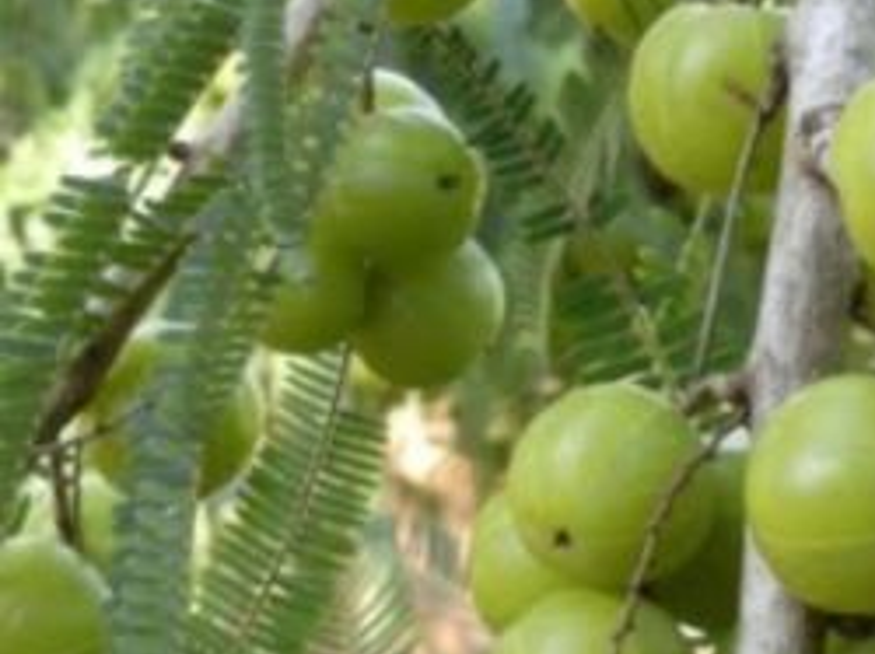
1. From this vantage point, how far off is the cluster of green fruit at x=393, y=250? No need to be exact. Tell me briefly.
Measured from the camera, the cluster of green fruit at x=393, y=250 is 0.75 meters away.
